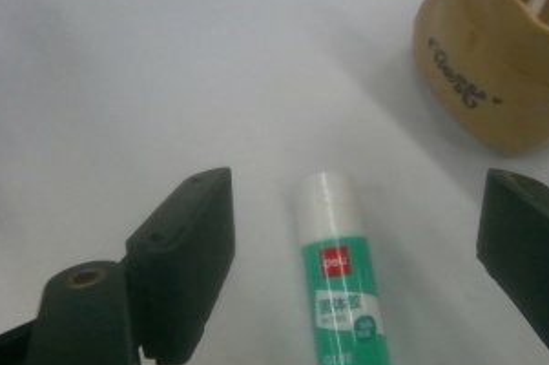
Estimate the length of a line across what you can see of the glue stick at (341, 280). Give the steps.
Actual size: about 2.4 cm
Opposite edges: (307, 286), (373, 276)
Size in pixels = sqrt((373 - 307)^2 + (286 - 276)^2) = 67 px
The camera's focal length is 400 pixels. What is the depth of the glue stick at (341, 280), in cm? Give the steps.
Depth = focal length * actual size / size in pixels = 400 * 2.4 / 67 = 14.3 cm
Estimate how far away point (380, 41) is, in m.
0.201
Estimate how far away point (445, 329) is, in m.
0.152
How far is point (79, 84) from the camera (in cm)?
21.0
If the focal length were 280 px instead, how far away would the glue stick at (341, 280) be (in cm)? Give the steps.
Depth = focal length * actual size / size in pixels = 280 * 2.4 / 67 = 10.0 cm
